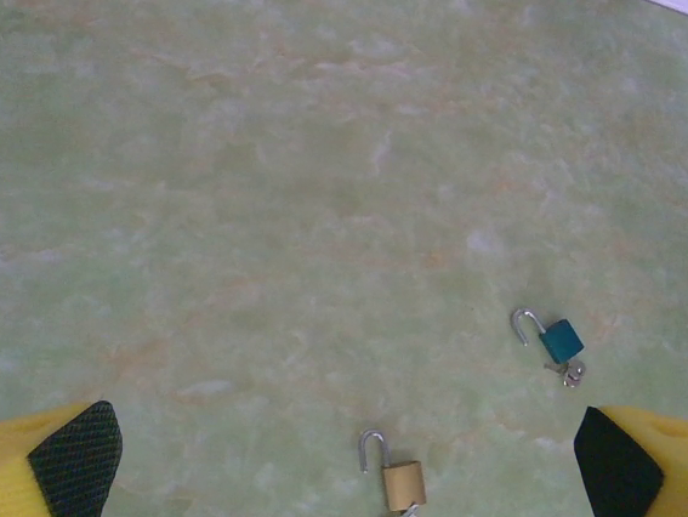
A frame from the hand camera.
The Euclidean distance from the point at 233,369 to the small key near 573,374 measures 24.4 cm.
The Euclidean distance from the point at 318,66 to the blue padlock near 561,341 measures 27.5 cm.
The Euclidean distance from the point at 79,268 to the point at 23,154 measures 8.1 cm.
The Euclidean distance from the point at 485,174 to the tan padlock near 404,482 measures 23.5 cm.
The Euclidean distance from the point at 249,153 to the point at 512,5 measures 29.6 cm.
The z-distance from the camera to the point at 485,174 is 38.0 cm.
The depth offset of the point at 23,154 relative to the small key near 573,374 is -6.0 cm.
